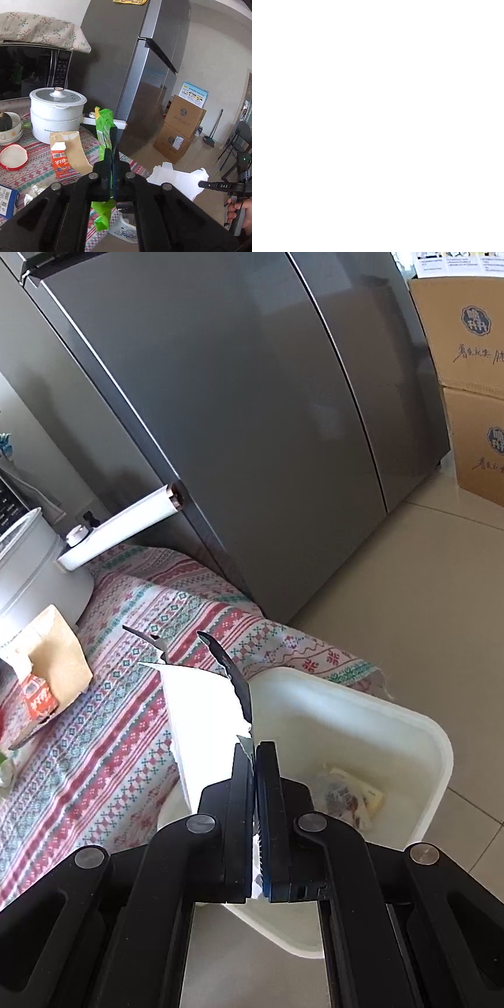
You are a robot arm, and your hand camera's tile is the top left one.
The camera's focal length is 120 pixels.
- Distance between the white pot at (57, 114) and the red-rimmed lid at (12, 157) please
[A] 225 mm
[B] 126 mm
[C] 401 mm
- A
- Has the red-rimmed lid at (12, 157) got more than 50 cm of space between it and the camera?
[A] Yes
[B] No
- B
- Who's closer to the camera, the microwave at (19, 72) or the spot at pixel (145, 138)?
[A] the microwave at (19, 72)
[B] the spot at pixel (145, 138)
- A
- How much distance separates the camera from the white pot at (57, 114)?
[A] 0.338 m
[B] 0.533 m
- A
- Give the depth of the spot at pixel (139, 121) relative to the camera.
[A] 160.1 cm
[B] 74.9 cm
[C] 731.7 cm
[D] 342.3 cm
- B
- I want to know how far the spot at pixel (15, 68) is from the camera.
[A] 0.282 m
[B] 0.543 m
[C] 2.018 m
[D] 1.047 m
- A
